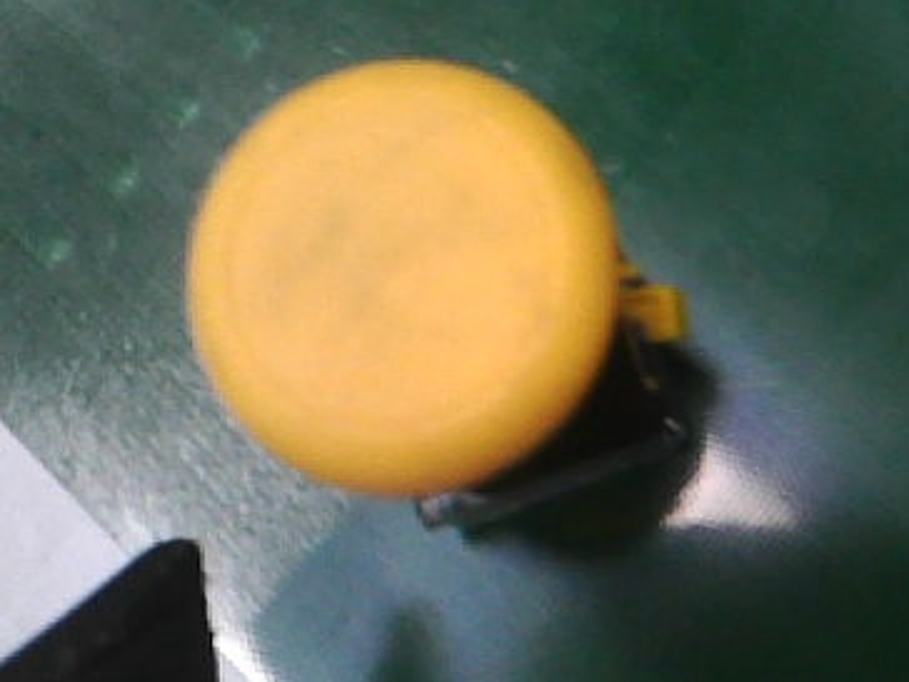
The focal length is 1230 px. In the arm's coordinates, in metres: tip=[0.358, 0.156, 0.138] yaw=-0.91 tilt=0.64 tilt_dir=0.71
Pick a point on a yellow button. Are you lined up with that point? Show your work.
Yellow button: at (403, 251)
Where the gripper would land if it went straight down: (639, 626)
Gap right in the picture ≈ -0.012 m
Gap up in the picture ≈ 0.025 m
Picture right, in the arm's axes = (cos(yaw), sin(yaw)) = (cos(-0.91), sin(-0.91)) = (0.614, -0.790)
Picture up, in the arm's axes = (-sin(yaw), cos(yaw)) = (0.790, 0.614)
Move = gap right · picture right + gap up · picture up = -0.012 · (0.614, -0.790) + 0.025 · (0.790, 0.614) = (0.012, 0.025) m
Goal = tip + move = (0.358, 0.156) + (0.012, 0.025) = (0.370, 0.181) m
Distance to move = √(0.012² + 0.025²) = 0.028 m
Lined up (within 0.02 m)? 0.028 ≥ 0.02, so no
